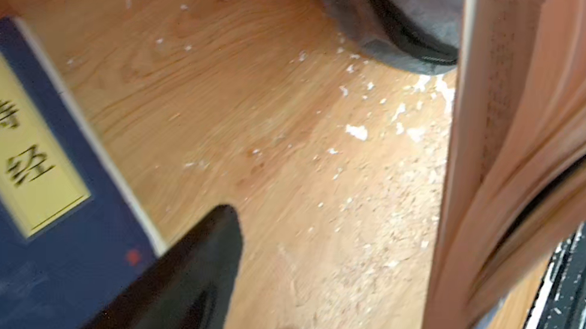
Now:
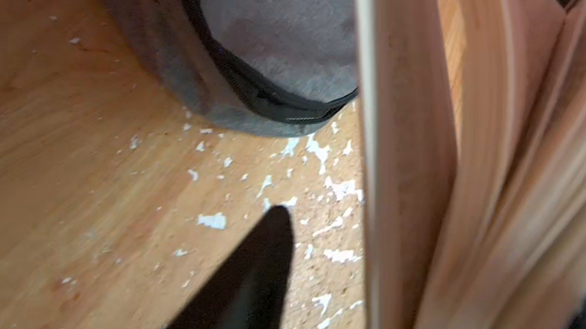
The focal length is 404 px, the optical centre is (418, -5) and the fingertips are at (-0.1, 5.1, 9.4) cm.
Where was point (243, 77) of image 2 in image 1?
[389, 14]
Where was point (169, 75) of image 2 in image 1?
[330, 5]
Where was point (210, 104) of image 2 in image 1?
[361, 33]
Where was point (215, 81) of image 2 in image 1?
[367, 14]
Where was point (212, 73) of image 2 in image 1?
[365, 7]
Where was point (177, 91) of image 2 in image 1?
[335, 19]
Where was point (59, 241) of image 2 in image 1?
[251, 121]
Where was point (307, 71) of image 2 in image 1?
[443, 16]
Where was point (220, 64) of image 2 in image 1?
[372, 0]
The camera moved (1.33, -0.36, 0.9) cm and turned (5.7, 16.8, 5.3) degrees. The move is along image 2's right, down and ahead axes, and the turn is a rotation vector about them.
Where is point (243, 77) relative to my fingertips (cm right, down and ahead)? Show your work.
Match in image 1: (389, 14)
Lens distortion: small
With the camera's turn undone = (389, 14) rotated by (-5.7, -16.8, -5.3) degrees = (267, 66)
Parallax in x = 267 − 243 = 24 px
Pixels from centre = 267 − 418 = -151 px
Depth = (focal length × move right − pixels from centre × move ahead) ÷ parallax = (404 × 1.33 − (-151) × 0.9) ÷ 24 = (537.32 − (-135.9)) ÷ 24 = 673.22 ÷ 24 = 28.1 cm
Right of the camera ≈ -12.1 cm
Down from the camera ≈ 5.3 cm
Offset = (right, down, depth) − fingertips = (-12.1, 5.3, 28.1) − (-0.1, 5.1, 9.4) = (-12.0, 0.2, 18.7) cm
Would closing now pinch that exact spot? no
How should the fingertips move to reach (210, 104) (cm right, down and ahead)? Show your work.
Match in image 1: (361, 33)
Lens distortion: small
With the camera's turn undone = (361, 33) rotated by (-5.7, -16.8, -5.3) degrees = (235, 91)
Parallax in x = 235 − 210 = 25 px
Pixels from centre = 235 − 418 = -183 px
Depth = (focal length × move right − pixels from centre × move ahead) ÷ parallax = (404 × 1.33 − (-183) × 0.9) ÷ 25 = (537.32 − (-164.7)) ÷ 25 = 702.02 ÷ 25 = 28.1 cm
Right of the camera ≈ -14.5 cm
Down from the camera ≈ 7.1 cm
Offset = (right, down, depth) − fingertips = (-14.5, 7.1, 28.1) − (-0.1, 5.1, 9.4) = (-14.4, 2.0, 18.7) cm
Would closing now pinch that exact spot? no
